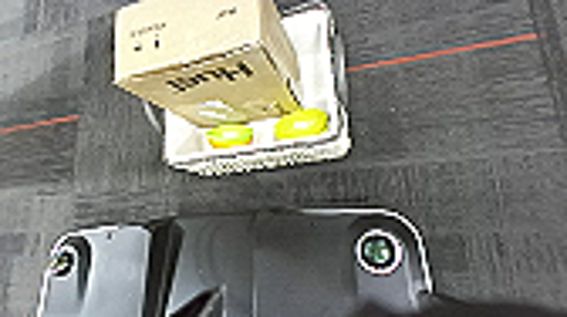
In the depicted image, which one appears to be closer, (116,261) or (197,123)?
(116,261)

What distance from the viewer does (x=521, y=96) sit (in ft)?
1.959

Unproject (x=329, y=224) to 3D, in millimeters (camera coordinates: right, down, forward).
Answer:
(75, 88, 411)

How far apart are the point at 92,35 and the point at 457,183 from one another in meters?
1.199

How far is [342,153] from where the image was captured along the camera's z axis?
658 millimetres

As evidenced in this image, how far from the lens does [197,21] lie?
45.6cm

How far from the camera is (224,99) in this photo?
592 millimetres

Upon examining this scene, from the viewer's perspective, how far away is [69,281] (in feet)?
1.691

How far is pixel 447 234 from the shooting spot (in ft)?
1.948

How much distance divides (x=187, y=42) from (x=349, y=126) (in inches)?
15.95

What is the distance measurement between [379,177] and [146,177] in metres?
0.628

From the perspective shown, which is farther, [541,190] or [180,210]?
[180,210]

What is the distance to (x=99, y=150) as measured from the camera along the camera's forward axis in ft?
2.997

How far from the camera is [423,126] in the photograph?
645 mm

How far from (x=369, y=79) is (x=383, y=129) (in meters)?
0.129

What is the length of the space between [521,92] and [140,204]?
0.954 meters

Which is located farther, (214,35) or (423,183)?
(423,183)

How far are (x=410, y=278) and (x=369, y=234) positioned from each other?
0.071 meters

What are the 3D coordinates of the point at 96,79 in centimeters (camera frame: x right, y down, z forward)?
(-59.6, -27.3, 97.4)

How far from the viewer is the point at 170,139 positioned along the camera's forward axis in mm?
645

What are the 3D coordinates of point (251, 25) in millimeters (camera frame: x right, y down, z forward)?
(-35, -197, 425)
